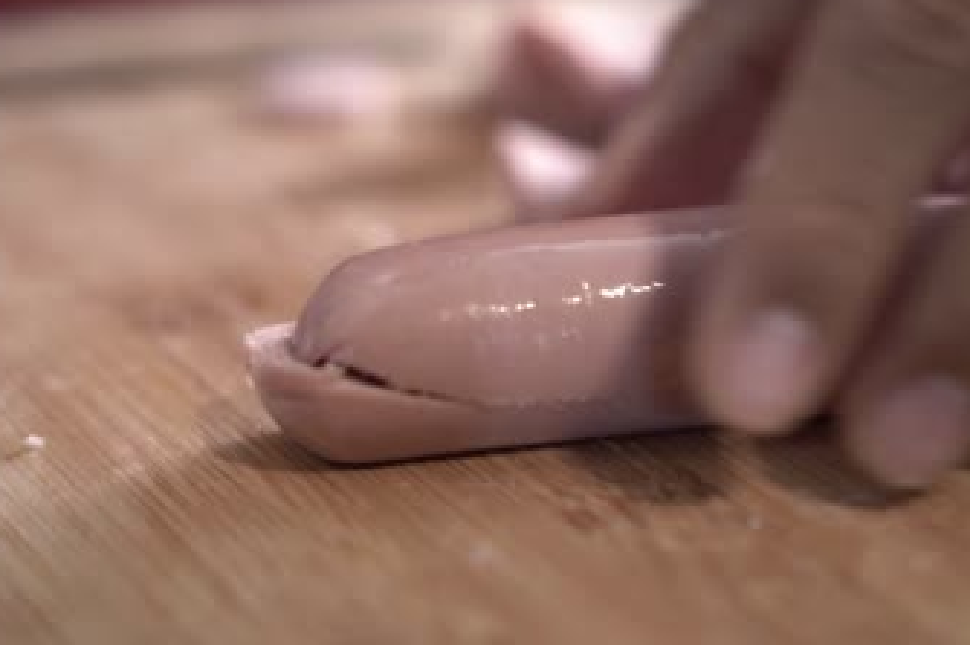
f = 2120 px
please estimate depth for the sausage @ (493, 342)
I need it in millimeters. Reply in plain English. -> Roughly 225 mm from the viewpoint.
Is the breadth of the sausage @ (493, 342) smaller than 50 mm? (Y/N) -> Y.
